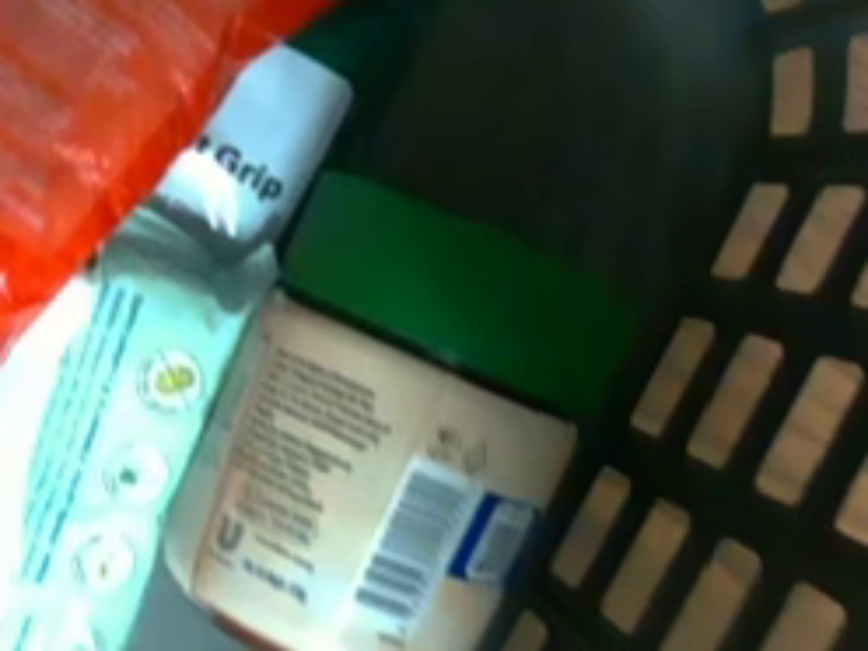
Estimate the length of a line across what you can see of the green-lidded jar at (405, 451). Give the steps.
Real size ~ 6.1 cm
Opposite edges: (231, 372), (537, 511)
Size in the image = sqrt((537 - 231)**2 + (511 - 372)**2) = 336 px
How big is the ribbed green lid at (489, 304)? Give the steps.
Real size ~ 6.2 cm
Opposite edges: (303, 222), (617, 361)
Size in the image = sqrt((617 - 303)**2 + (361 - 222)**2) = 343 px
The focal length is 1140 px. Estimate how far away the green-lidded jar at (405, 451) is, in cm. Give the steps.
Depth = focal length * real size / size in the image = 1140 * 6.1 / 336 = 20.7 cm
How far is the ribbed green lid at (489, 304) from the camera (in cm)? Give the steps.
Depth = focal length * real size / size in the image = 1140 * 6.2 / 343 = 20.6 cm
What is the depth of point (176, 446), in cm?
22.2
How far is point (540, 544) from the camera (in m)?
0.260
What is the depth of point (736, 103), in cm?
24.0
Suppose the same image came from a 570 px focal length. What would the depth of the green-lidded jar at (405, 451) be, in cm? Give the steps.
Depth = focal length * real size / size in the image = 570 * 6.1 / 336 = 10.3 cm
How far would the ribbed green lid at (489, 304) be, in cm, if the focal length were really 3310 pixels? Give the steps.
Depth = focal length * real size / size in the image = 3310 * 6.2 / 343 = 59.8 cm
